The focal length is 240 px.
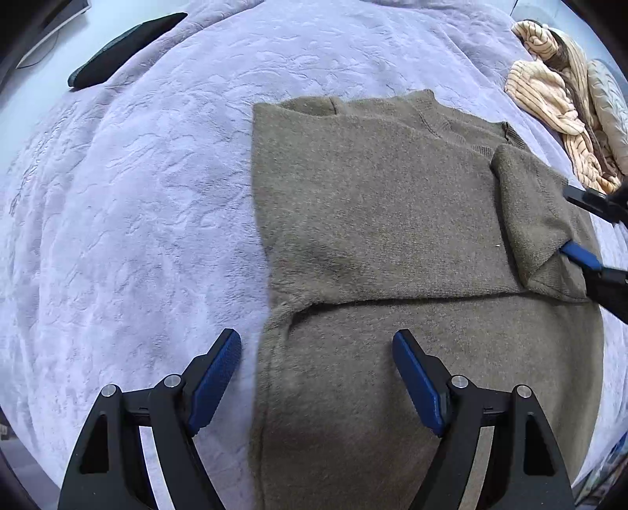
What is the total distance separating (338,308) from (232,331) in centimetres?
5.9

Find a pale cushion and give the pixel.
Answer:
(608, 102)

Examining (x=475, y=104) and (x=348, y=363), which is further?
(x=475, y=104)

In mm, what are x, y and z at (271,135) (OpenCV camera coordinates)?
(-32, -96, 158)

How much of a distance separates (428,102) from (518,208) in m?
0.142

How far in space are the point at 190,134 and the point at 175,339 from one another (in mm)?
167

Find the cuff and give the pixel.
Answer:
[538, 212]

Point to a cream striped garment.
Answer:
(557, 114)

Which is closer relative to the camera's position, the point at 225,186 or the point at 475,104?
the point at 225,186

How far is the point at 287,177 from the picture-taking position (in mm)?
150

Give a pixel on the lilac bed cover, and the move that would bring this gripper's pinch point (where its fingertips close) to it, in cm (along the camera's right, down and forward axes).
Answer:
[137,196], offset (-13.9, -9.0, 1.8)

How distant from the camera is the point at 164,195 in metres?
0.149

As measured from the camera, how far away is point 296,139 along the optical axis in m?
0.160

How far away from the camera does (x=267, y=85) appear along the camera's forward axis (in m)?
0.191

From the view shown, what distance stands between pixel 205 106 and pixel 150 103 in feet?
0.290

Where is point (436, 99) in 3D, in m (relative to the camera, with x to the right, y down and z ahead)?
(0.142, -0.196, 0.208)

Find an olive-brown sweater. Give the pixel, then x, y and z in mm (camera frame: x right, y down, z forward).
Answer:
(373, 220), at (36, -28, 145)

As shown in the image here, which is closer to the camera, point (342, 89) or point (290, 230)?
point (290, 230)

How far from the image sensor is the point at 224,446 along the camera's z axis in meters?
0.107

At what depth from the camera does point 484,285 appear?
0.137 meters

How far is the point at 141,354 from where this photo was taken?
119 millimetres

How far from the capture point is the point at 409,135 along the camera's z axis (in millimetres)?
170
